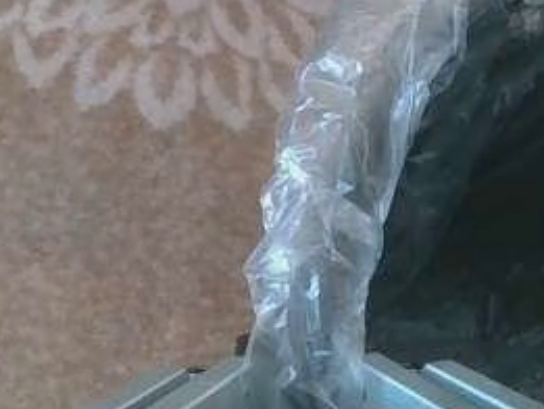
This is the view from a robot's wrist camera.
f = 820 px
Input: From this vantage point, how far off is the surface at 507,61, in cm?
Output: Approx. 18.9 centimeters
Input: Tell me if the surface at 53,19 is beyond 120 centimeters from the camera.
Output: No
Input: From the surface at 507,61, how far is the surface at 174,159, in cm?
Output: Approx. 35.1 centimeters
Input: Looking at this photo, what's the depth of the surface at 86,278, in cm?
Output: Approx. 47.9 centimeters
Input: What distance separates the surface at 92,215 from the camera, in cm?
Output: Approx. 49.5 centimeters
Input: Where along the depth axis is the surface at 221,53, counting from the camera, in cm?
Output: Approx. 55.9 centimeters
Input: What distance separates the surface at 205,243 from the camera, in cm?
Output: Approx. 50.1 centimeters
Input: What's the range from the camera to the surface at 174,159, in cm?
Output: Approx. 52.1 centimeters
